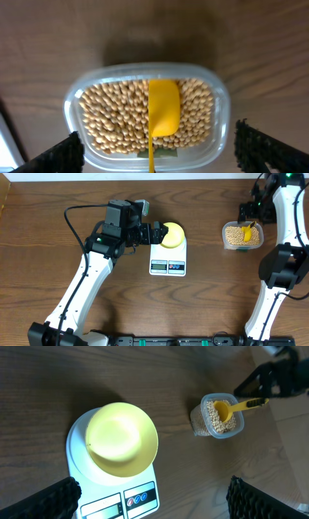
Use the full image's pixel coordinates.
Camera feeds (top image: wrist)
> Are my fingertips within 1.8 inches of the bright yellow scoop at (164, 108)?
No
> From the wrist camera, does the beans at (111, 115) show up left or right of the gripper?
Left
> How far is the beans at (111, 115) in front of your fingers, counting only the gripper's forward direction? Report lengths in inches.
Around 2.7 inches
